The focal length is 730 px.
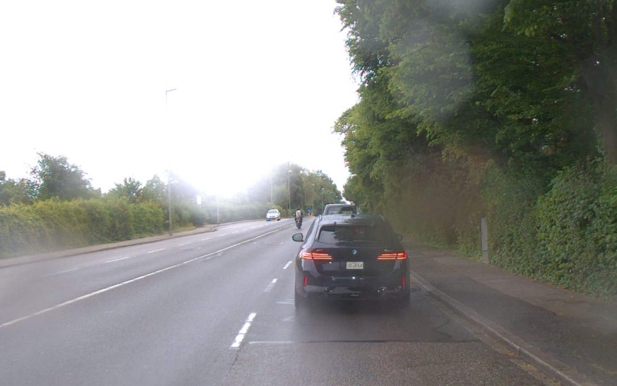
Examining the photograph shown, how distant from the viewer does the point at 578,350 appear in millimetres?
7490

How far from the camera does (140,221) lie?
164 ft

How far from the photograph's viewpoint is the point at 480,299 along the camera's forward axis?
1176 centimetres

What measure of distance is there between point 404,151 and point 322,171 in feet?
64.7

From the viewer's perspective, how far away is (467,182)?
92.7 feet

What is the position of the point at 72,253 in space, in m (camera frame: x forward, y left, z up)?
(31.05, 9.98, -2.44)

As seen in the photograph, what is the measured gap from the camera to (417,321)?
10522 mm

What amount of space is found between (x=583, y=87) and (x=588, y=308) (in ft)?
17.9

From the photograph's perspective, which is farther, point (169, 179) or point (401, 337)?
point (169, 179)

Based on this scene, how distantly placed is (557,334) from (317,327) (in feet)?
11.9

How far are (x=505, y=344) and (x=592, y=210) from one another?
391 centimetres

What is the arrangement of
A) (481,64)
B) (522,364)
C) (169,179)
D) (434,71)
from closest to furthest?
(522,364) → (481,64) → (434,71) → (169,179)

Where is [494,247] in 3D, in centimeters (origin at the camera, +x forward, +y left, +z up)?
(1808, -468, -130)

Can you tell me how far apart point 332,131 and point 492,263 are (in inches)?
2266

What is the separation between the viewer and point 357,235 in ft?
35.2

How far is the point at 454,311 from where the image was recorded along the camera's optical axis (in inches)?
442

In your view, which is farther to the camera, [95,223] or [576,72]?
[95,223]

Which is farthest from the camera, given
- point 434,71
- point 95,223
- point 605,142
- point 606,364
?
point 95,223

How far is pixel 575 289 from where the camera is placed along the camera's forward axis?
481 inches

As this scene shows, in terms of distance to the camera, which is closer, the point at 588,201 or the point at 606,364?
the point at 606,364

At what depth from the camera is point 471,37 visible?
1223 centimetres

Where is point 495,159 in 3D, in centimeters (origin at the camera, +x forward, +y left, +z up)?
(2002, -522, 89)

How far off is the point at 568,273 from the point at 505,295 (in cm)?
137
